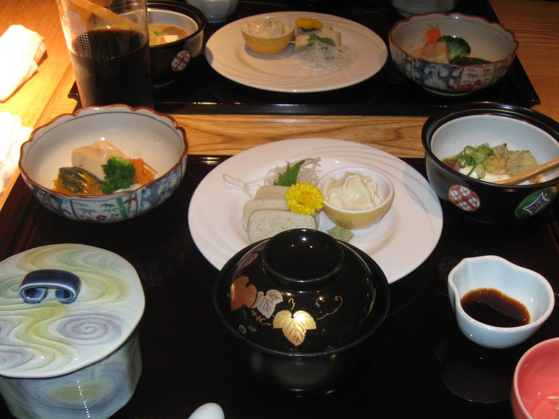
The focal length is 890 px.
Depth-wise, which is further back, the ceramic lidded container at x=56, y=334 or the white round plate at x=376, y=241? Answer in a sentence.
Seen from the camera, of the ceramic lidded container at x=56, y=334 and the white round plate at x=376, y=241 the further one is the white round plate.
Grasp planning: width of the black lacquered lidded bowl at x=303, y=310 (meters)? Answer in a sentence.
The span of the black lacquered lidded bowl at x=303, y=310 from edge to edge is 0.108 m.
What size is the background bowl with broccoli at x=118, y=173 along its longest edge (meters)? Answer in a sentence.
At its longest, the background bowl with broccoli at x=118, y=173 measures roughly 0.140 m.
Of the background bowl with broccoli at x=118, y=173 and the black lacquered lidded bowl at x=303, y=310, which one is farther from the camera? Answer in a sentence.
Of the black lacquered lidded bowl at x=303, y=310 and the background bowl with broccoli at x=118, y=173, the camera is farther from the background bowl with broccoli.
wondering how long the white round plate at x=376, y=241 is
Give it in meters. Answer in a sentence.
Tip to tip, the white round plate at x=376, y=241 measures about 0.200 m.
